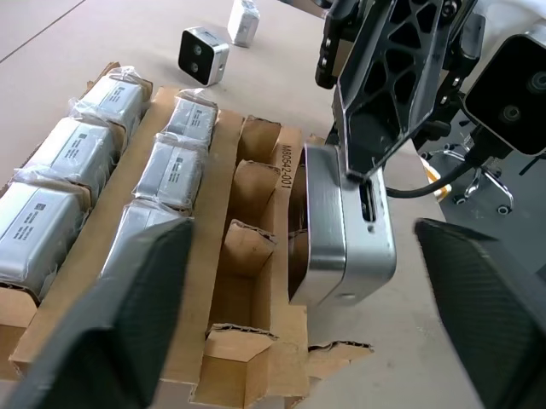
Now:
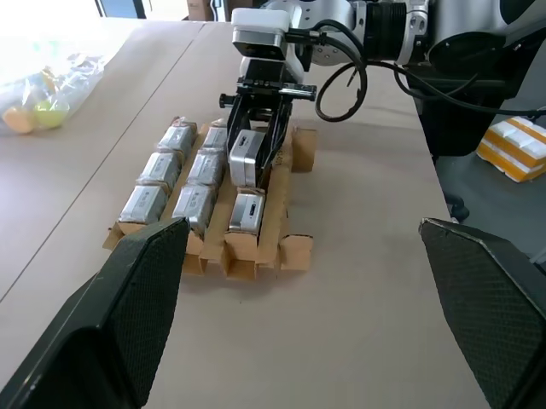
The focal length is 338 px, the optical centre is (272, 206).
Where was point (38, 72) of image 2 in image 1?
out of view
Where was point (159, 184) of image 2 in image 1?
[73, 189]
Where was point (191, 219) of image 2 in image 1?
hidden
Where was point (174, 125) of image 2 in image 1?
[111, 76]
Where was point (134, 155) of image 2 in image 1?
[15, 108]
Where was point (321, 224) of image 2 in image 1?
hidden
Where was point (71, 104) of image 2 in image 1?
out of view
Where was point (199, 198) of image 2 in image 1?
hidden
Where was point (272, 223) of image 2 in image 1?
[297, 307]
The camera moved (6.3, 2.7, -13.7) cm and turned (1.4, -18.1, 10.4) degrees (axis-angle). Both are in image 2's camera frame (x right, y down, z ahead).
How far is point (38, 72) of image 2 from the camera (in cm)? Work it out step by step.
Same point in image 1: out of view, so can't triangulate
Depth: about 41.8 cm
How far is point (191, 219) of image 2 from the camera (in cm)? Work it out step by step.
Same point in image 1: hidden, so can't triangulate
Depth: about 26.6 cm
